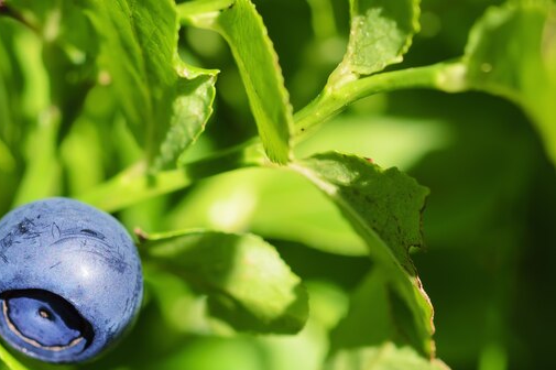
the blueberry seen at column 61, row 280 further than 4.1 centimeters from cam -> yes
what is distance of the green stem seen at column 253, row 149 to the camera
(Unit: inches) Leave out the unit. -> 2.8
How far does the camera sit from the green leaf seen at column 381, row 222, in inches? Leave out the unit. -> 2.7
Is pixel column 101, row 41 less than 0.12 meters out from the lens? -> yes
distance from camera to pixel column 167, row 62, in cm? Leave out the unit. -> 7.0
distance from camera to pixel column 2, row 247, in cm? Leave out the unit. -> 7.0
